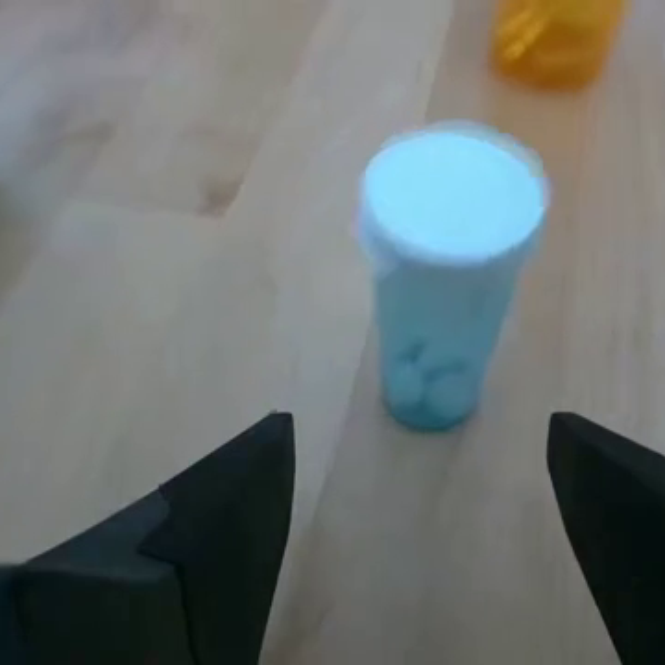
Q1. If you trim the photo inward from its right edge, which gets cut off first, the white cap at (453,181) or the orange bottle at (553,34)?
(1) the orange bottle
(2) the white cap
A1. (1) the orange bottle

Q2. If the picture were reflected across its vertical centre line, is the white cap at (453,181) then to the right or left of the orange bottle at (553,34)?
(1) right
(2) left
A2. (1) right

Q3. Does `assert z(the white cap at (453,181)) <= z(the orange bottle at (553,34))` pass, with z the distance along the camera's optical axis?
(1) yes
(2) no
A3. (1) yes

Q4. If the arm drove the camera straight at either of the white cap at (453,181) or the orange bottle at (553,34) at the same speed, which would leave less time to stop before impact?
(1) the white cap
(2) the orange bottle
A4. (1) the white cap

